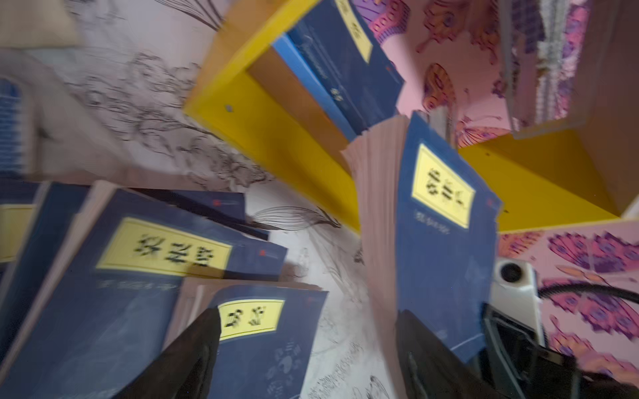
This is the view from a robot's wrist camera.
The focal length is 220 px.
Query: Work out how much the end effector should move sideways and vertically to point at the navy book @ (449, 206). Give it in inches. Leave out the unit. Positive means right and up.
Result: [3.9, 0.5]
Query: Work out how much the end effector should move sideways and vertically to point at the blue book @ (90, 337). Give it in inches. Leave out the unit. Positive means right and up.
Result: [-5.0, -1.7]
Query: What is the depth gap between the gripper fingertips and the navy book @ (449, 206), along the approach direction only? Give it in inches. Leave out the unit.
Result: 2.8
Query: Robot, how far forward along the approach axis is the blue book @ (90, 337) from your fingertips? Give it in inches. Leave out the unit.
Result: 0.9
